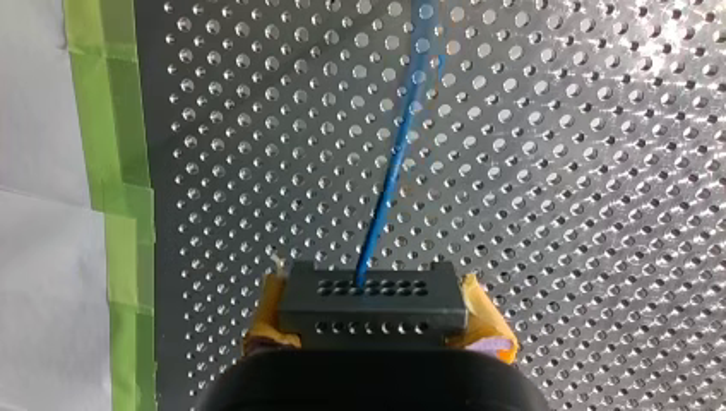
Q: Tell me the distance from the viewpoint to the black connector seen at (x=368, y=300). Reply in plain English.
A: The camera is 117 millimeters from the black connector seen at (x=368, y=300).
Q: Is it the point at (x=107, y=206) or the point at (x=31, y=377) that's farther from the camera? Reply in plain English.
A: The point at (x=31, y=377) is farther.
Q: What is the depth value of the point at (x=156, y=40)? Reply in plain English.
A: It's roughly 353 millimeters from the lens.
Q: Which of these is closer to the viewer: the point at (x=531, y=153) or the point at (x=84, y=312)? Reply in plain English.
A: Should be the point at (x=531, y=153).
